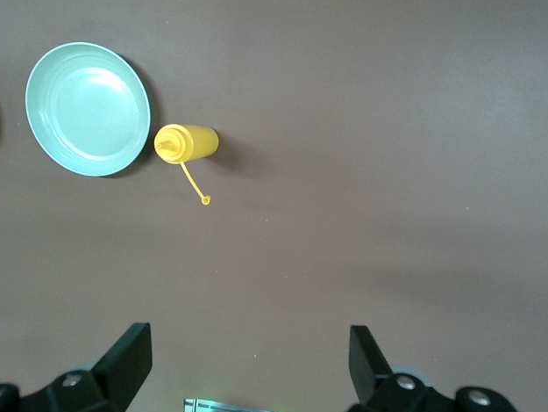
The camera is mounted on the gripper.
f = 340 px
**Does the camera see the surface at (521, 101) at a greater distance than the surface at (226, 379)? Answer in JSON.**
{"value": false}

**Does the camera see the surface at (495, 129) at a greater distance than the surface at (224, 339)? Answer in JSON.**
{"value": false}

**Does the camera see the surface at (130, 377) at a greater distance than the surface at (267, 299)? Answer in JSON.**
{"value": false}

**Depth of the surface at (258, 199) from the viewer? Report lengths in inches. Answer in JSON.**
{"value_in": 22.0}

**Tell me how far it is between the surface at (495, 129) and the surface at (267, 299). Report lengths in inches. Answer in JSON.**
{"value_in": 17.9}

**Compute the norm of the vector from the surface at (130, 377) to the surface at (258, 199). Report lengths in inches. Answer in JSON.**
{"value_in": 17.2}

**If I drew a straight line from the surface at (224, 339) to the surface at (521, 101), how long would it be? Report lengths in inches. Answer in JSON.**
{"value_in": 24.5}

